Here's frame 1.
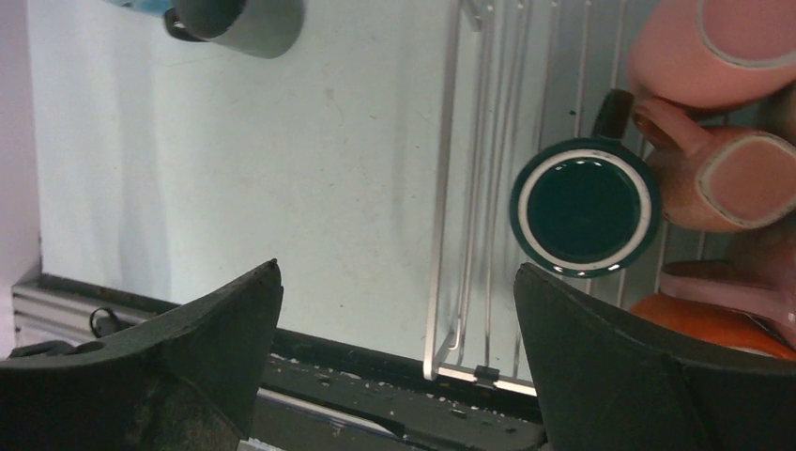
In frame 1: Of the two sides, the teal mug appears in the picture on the right.
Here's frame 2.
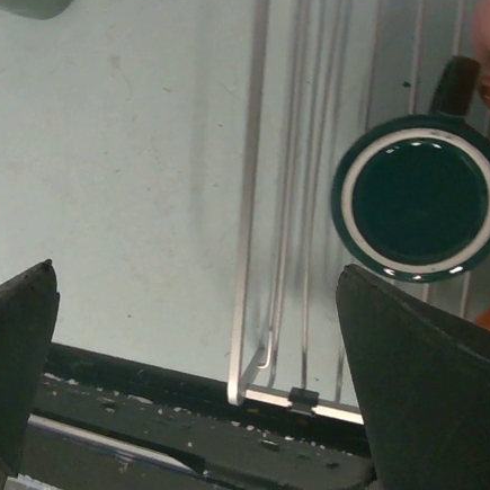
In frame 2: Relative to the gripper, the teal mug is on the right.
